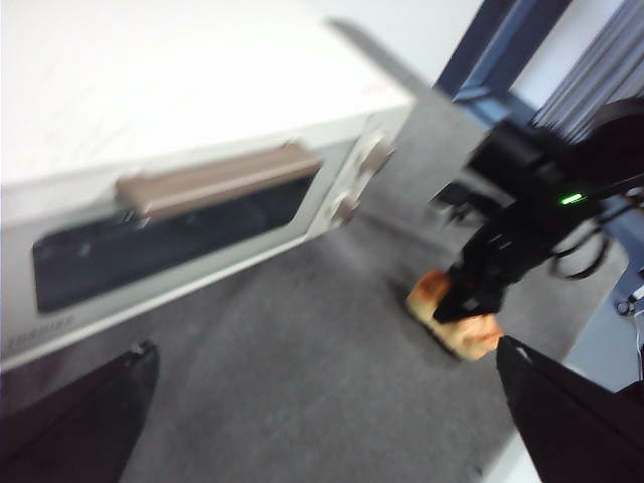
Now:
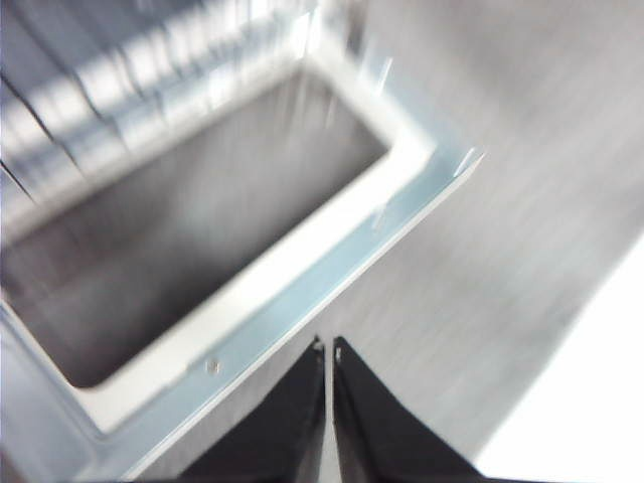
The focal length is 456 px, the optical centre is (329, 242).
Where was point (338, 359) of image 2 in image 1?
on the gripper
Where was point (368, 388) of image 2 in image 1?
on the gripper
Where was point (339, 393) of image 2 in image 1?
on the gripper
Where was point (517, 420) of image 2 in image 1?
out of view
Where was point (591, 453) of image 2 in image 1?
out of view
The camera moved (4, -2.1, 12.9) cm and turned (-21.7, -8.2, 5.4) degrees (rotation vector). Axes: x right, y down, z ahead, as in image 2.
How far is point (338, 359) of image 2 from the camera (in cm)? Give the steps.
Match in image 1: it moves with the camera, so can't triangulate
Depth by eye ≈ 10.5 cm
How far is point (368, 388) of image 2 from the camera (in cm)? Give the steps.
Match in image 1: it moves with the camera, so can't triangulate
Depth by eye ≈ 9.1 cm
